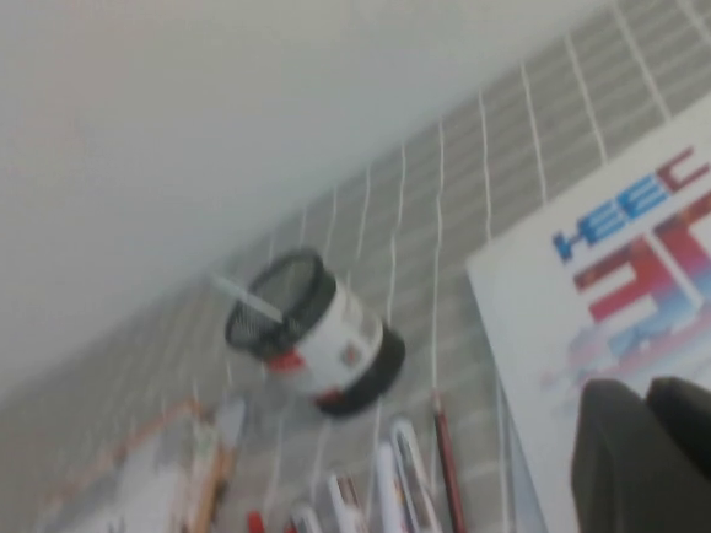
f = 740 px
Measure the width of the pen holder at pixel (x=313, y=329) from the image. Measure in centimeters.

7.9 centimeters or so.

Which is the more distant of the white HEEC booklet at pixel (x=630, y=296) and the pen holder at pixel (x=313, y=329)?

The farther one is the pen holder.

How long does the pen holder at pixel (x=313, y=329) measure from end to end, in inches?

around 4.9 inches

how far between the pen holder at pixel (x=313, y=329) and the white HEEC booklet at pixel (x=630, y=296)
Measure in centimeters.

I get 20.0 centimeters.

